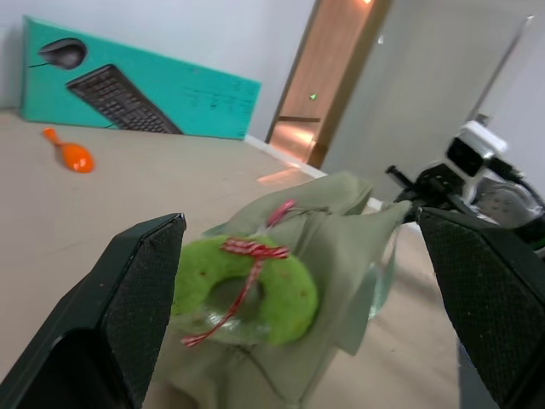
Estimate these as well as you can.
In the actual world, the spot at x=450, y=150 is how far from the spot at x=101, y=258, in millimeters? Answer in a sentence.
Between the spot at x=450, y=150 and the spot at x=101, y=258, the distance is 365mm.

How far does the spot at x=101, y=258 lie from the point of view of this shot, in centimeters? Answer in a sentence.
The estimated depth of the spot at x=101, y=258 from the camera is 7.1cm.

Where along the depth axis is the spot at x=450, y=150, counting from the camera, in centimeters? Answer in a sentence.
The camera sees the spot at x=450, y=150 at a depth of 35.2cm.

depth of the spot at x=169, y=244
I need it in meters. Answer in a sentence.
The spot at x=169, y=244 is at a depth of 0.092m.

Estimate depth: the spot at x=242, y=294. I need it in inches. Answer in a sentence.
Along the camera's viewing axis, the spot at x=242, y=294 is 6.6in out.

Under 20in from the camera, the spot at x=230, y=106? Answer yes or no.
no

